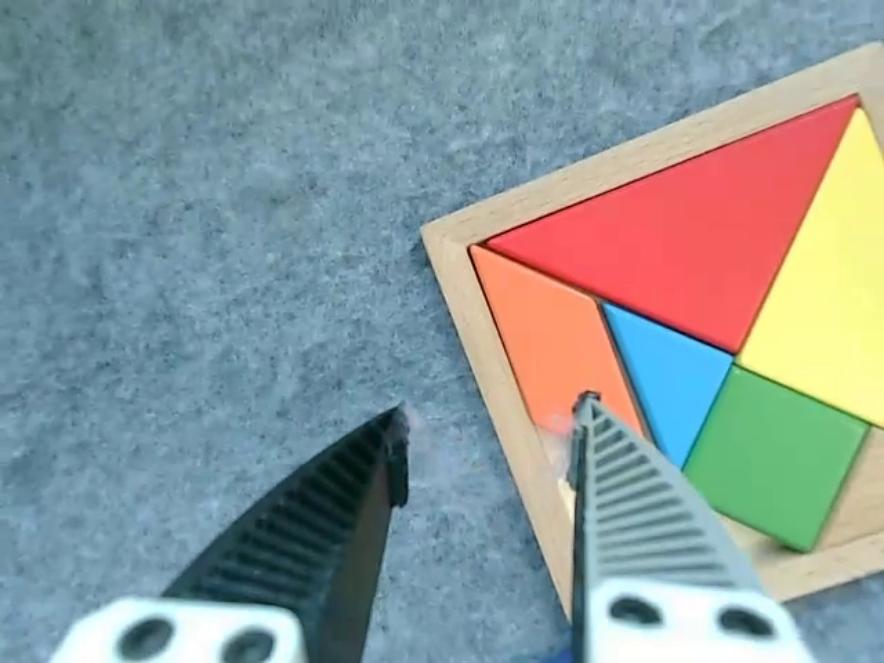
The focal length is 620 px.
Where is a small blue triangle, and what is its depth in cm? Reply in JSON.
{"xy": [677, 373], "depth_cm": 15.2}
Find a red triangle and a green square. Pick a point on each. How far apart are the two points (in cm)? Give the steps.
Red triangle: pixel (685, 245), depth ≈ 15.3 cm
Green square: pixel (771, 456), depth ≈ 15.0 cm
Difference in the image plane ≈ 5.5 cm
Depth difference = 15.3 − 15.0 = 0.3 cm
Total distance = √(difference in the image plane² + depth difference²) = √(5.5² + 0.3²) = 5.5 cm
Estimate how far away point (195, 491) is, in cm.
17.5
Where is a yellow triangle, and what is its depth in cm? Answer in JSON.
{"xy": [815, 341], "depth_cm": 14.9}
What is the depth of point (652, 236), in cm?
15.4
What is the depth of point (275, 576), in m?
0.084
